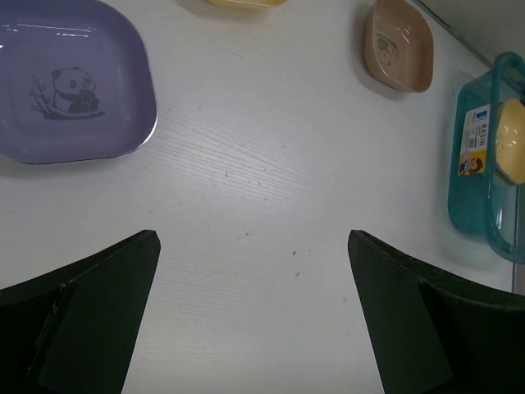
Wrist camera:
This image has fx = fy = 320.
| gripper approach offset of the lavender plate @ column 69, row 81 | 19 centimeters. |
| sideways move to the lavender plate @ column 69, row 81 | Left: 17 centimeters. |
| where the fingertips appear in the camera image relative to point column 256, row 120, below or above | Below. |
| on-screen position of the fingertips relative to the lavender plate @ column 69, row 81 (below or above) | Below. |
